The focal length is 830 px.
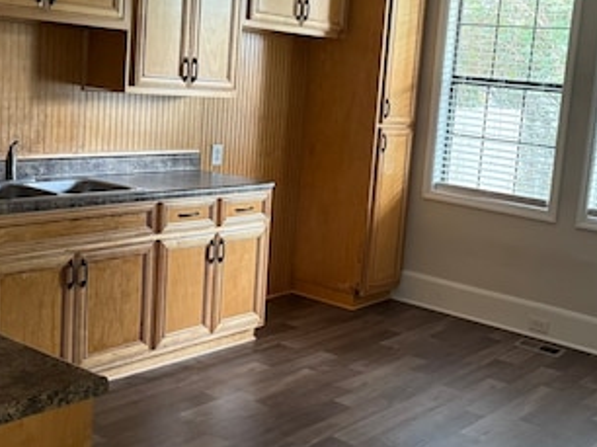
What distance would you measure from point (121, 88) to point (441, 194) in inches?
89.3

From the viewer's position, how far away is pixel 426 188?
17.8 ft

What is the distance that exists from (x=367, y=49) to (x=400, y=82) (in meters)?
0.32

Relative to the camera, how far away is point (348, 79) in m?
5.16

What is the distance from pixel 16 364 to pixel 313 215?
3934mm

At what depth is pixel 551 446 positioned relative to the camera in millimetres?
3516

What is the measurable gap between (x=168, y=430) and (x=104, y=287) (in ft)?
2.48

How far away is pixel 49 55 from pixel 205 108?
1.02 meters

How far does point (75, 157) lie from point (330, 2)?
1.77 m

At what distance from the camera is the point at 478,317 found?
523 centimetres

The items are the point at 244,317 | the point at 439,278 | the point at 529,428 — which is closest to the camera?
the point at 529,428

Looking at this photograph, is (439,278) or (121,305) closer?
(121,305)

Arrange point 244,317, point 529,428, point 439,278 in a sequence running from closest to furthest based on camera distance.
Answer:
point 529,428 → point 244,317 → point 439,278

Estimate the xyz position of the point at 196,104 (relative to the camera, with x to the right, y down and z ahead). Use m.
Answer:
(-0.58, -0.69, 4.83)

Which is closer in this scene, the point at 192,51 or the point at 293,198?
the point at 192,51

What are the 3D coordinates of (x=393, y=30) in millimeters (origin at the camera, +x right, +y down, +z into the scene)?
(585, -1194, 5026)

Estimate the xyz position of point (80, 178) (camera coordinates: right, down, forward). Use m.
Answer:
(-1.08, -0.23, 4.30)

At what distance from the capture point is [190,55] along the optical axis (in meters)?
4.21

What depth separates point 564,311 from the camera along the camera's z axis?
191 inches

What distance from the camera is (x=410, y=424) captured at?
144 inches

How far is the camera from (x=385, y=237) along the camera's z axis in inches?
210

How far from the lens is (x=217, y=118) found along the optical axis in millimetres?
4967
